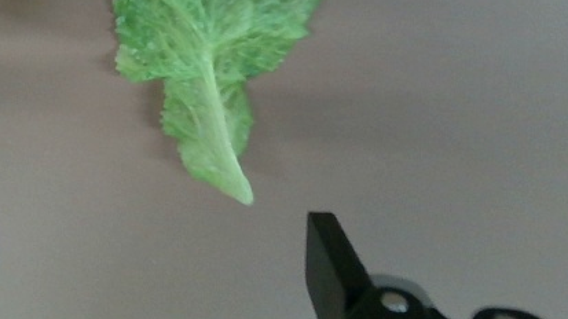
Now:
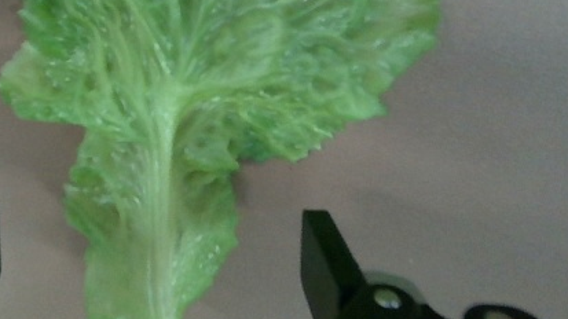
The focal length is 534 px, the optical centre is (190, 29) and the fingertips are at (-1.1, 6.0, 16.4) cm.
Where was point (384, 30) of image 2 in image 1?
out of view
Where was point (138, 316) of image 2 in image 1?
[218, 163]
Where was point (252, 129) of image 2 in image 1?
[247, 60]
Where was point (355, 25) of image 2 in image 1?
out of view
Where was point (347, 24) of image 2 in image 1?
out of view
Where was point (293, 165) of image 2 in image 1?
[272, 73]
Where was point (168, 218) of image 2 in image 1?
[220, 110]
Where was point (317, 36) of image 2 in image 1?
[268, 4]
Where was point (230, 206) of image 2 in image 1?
[245, 102]
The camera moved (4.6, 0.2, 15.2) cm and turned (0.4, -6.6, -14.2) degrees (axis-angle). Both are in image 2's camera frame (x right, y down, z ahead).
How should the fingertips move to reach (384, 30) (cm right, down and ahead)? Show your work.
In image 1: out of view, so can't triangulate
Depth by eye: about 14.7 cm
Right of the camera = (x - centre x) * depth / focal length = (384 - 190) * 14.7 / 534 = 5.3 cm
Down from the camera = (y - centre y) * depth / focal length = (30 - 29) * 14.7 / 534 = 0.0 cm
From the fingertips = (right, down, depth) - fingertips = (5.3, 0.0, 14.7) - (-1.1, 6.0, 16.4) = (6.4, -6.0, -1.7) cm
Would closing now pinch that exact spot? no
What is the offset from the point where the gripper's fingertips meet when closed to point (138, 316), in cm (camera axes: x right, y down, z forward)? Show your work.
In image 1: (218, 163)
Lens distortion: small
Without the rotation = (218, 163) rotated by (-0.4, 6.6, 14.2) degrees = (245, 179)
Shift in y = 179 - 316 = -137 px
Pixels from centre = 179 - 29 = 150 px
Depth = (focal length * move down - pixels from centre * move ahead) / shift = (534 * 0.2 - 150 * 15.2) / (-137) = (106.8 - 2280) / (-137) = -2173.2 / (-137) = 15.9 cm
Right of the camera = (x - centre x) * depth / focal length = (138 - 190) * 15.9 / 534 = -1.5 cm
Down from the camera = (y - centre y) * depth / focal length = (316 - 29) * 15.9 / 534 = 8.5 cm
From the fingertips = (right, down, depth) - fingertips = (-1.5, 8.5, 15.9) - (-1.1, 6.0, 16.4) = (-0.4, 2.5, -0.5) cm
Would closing now pinch that exact spot? no
